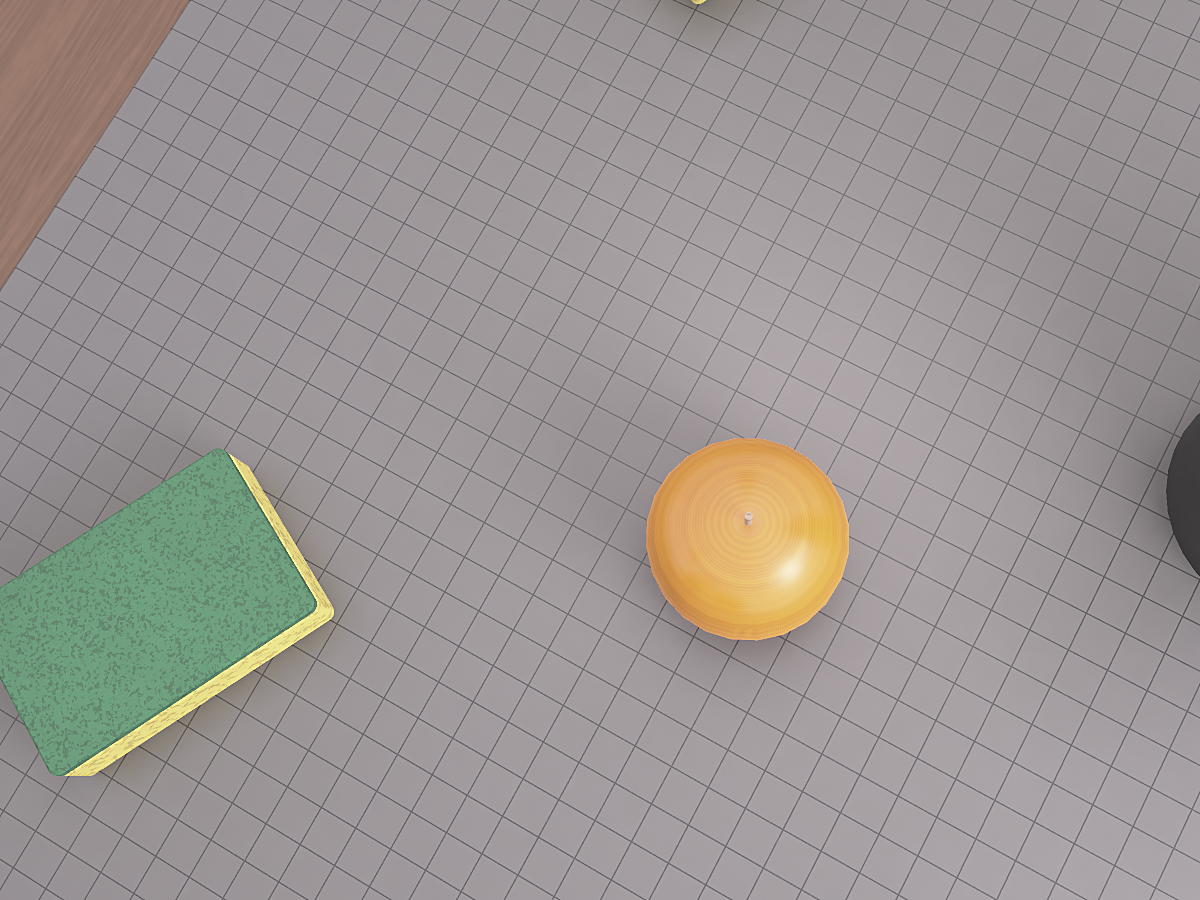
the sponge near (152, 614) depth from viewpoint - 49.0 centimetres.
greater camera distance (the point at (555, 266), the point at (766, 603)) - The point at (555, 266).
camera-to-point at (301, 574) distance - 49.6 centimetres.
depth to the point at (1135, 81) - 53.4 centimetres.
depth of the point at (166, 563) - 49.4 centimetres.
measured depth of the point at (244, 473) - 51.1 centimetres.
